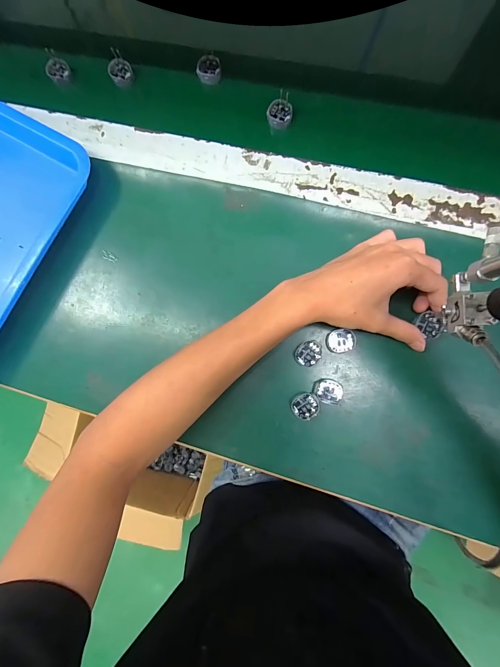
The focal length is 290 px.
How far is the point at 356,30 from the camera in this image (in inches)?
33.47

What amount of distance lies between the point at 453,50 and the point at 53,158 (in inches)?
36.95

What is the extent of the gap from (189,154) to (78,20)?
124.7 centimetres

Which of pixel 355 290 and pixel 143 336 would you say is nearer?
pixel 355 290

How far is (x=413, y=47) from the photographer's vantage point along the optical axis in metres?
0.793

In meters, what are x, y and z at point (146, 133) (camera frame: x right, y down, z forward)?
(-0.126, -0.244, 0.352)

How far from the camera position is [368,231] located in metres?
0.313

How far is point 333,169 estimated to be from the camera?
1.061ft

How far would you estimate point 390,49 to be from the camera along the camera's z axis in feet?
2.798

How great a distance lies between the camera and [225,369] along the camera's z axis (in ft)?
0.855

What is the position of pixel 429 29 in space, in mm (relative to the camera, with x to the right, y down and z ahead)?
(457, -772, 733)

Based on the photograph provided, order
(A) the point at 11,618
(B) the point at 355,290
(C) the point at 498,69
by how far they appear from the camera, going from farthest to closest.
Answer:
(C) the point at 498,69, (B) the point at 355,290, (A) the point at 11,618

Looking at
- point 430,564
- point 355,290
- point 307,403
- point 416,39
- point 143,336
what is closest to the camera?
point 355,290

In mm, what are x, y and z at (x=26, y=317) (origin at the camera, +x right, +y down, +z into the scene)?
(-269, -20, 348)

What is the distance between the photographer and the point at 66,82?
384 mm

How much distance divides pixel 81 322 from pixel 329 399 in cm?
29.3

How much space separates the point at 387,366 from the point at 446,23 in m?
0.934

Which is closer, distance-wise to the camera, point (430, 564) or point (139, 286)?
point (139, 286)

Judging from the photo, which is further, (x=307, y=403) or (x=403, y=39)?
(x=403, y=39)

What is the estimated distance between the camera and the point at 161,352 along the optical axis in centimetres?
32.8

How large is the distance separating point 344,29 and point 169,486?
1.480m

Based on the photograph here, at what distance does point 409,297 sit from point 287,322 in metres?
0.140

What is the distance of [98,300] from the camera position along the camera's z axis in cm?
33.9
